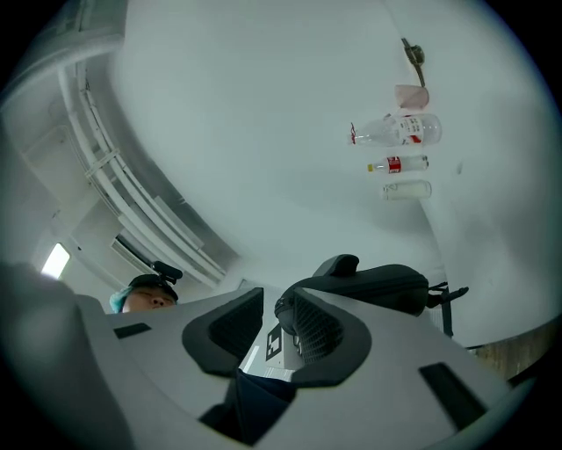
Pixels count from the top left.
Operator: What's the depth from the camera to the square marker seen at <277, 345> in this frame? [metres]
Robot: Approx. 0.154 metres.
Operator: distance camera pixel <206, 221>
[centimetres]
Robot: Approx. 153.5 centimetres.
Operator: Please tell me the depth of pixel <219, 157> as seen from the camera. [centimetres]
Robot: Approx. 73.7 centimetres.
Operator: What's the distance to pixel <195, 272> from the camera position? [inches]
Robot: Approx. 60.1 inches.
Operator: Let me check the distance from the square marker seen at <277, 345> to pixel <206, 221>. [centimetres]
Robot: Approx. 166.0 centimetres.
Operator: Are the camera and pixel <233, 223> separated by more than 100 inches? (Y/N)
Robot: N.
